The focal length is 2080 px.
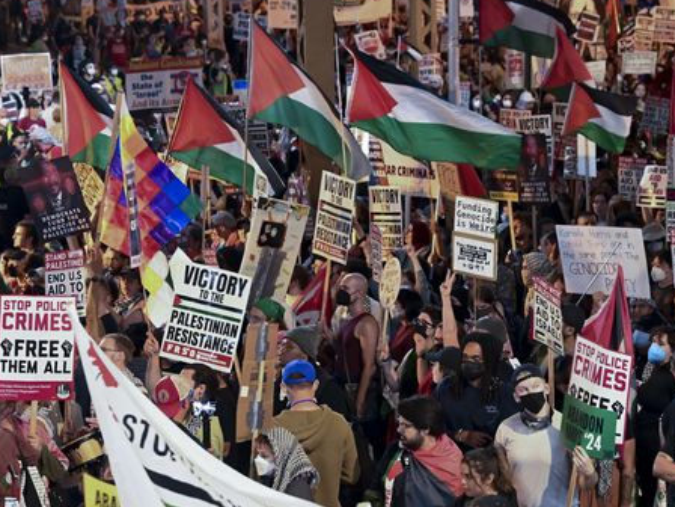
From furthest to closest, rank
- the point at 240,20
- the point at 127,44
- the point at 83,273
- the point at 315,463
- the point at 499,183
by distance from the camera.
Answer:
1. the point at 127,44
2. the point at 240,20
3. the point at 499,183
4. the point at 83,273
5. the point at 315,463

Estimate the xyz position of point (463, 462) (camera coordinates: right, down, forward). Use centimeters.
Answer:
(57, 95, 941)

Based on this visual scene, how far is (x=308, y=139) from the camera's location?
1614cm

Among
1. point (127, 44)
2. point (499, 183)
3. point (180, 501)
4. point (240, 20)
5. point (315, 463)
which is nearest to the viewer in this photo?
point (180, 501)

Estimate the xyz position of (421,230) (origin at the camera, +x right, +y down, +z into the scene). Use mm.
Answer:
(778, -217, 19368)

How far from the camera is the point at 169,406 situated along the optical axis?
11.2 metres

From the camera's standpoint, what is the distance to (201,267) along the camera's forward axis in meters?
11.5

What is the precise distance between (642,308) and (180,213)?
127 inches

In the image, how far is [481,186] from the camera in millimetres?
17616

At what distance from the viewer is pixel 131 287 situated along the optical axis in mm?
15652

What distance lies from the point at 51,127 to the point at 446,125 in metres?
14.6

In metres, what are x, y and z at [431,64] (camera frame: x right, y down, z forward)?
(1.16, -2.32, 25.63)

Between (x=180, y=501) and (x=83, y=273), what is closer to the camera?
(x=180, y=501)

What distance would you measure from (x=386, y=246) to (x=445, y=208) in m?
4.83

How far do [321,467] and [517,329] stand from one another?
17.4ft

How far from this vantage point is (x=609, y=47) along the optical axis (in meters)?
32.2

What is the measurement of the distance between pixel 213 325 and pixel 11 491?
65.6 inches

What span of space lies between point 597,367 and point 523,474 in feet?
3.46

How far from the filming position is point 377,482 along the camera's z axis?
1091 centimetres

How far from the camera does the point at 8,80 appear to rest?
27.0 metres

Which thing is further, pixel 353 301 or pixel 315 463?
pixel 353 301

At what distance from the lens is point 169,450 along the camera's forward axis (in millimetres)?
6383

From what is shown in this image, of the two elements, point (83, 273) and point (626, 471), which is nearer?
point (626, 471)
